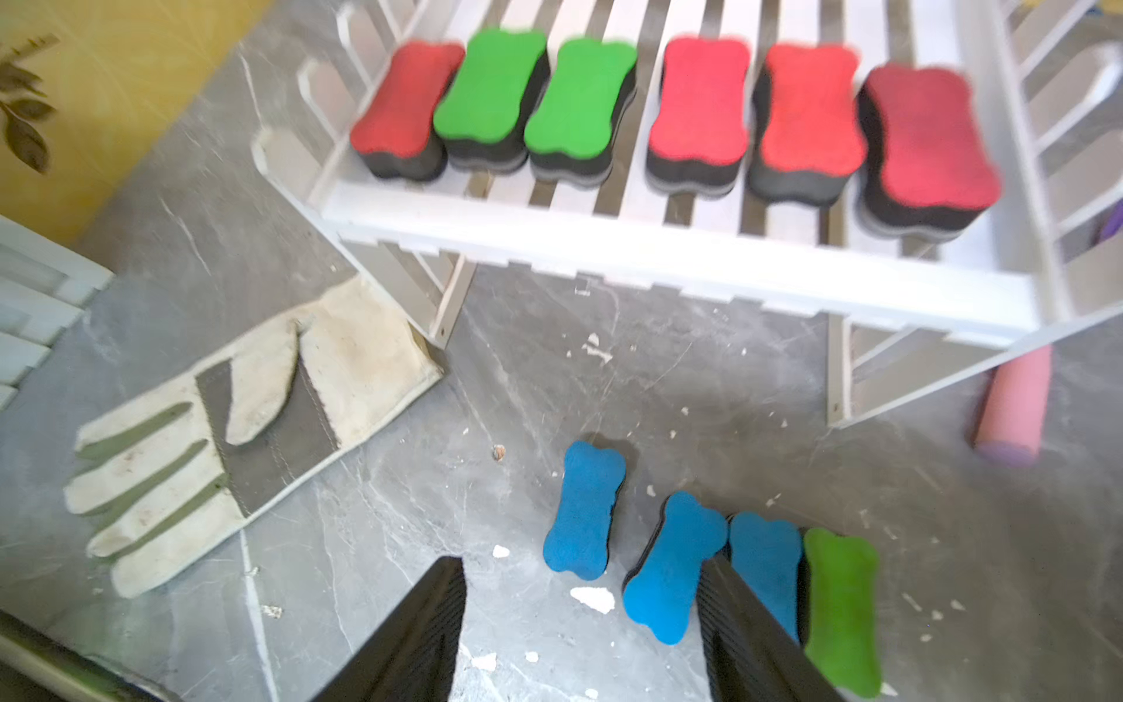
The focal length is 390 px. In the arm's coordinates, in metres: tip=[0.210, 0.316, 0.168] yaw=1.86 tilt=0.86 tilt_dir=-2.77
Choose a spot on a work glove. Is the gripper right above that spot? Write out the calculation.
Work glove: at (243, 437)
Going straight down, the gripper lands at: (598, 551)
Gap right in the picture ≈ -0.253 m
Gap up in the picture ≈ 0.064 m
Picture right, in the arm's axes = (cos(yaw), sin(yaw)) = (cos(1.86), sin(1.86)) = (-0.285, 0.958)
Picture up, in the arm's axes = (-sin(yaw), cos(yaw)) = (-0.958, -0.285)
Move = gap right × picture right + gap up × picture up = -0.253 × (-0.285, 0.958) + 0.064 × (-0.958, -0.285) = (0.011, -0.261) m
New position = tip + move = (0.210, 0.316) + (0.011, -0.261) = (0.221, 0.055) m
Distance to move = √(0.011² + (-0.261)²) = 0.261 m
Lined up (within 0.02 m)? 0.261 ≥ 0.02, so no
